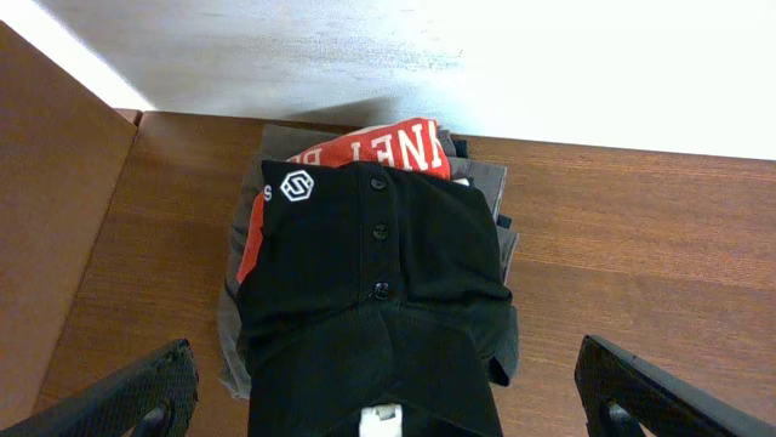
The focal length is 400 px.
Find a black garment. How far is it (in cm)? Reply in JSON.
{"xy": [372, 296], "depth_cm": 26.8}
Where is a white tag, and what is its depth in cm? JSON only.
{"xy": [381, 416], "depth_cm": 27.5}
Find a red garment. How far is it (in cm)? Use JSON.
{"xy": [403, 146], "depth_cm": 34.6}
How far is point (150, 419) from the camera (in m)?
0.082
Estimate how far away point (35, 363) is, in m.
0.418
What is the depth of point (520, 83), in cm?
37.8
